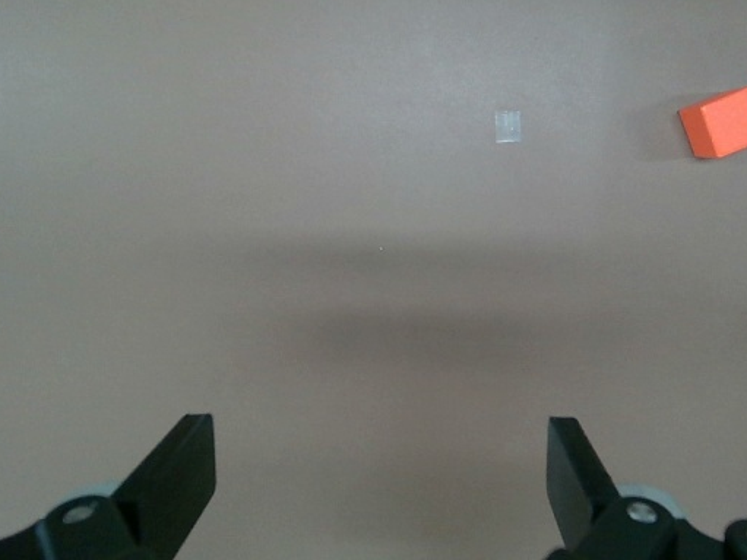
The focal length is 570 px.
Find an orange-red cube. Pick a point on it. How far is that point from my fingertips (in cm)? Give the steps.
Where the fingertips would meet: at (382, 429), depth: about 16.4 cm
Orange-red cube: at (724, 125), depth: about 49.6 cm
Forward = object depth - fingertip depth = 49.6 - 16.4 = 33.2 cm
Right of the fingertips: about 28.0 cm
Down from the fingertips: about -14.2 cm
Total distance = sqrt(forward^2 + right^2 + down^2) = sqrt(33.2^2 + 28.0^2 + (-14.2)^2) = 45.7 cm
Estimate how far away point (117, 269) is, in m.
0.58
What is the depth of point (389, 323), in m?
0.58
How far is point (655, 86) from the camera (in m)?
0.54
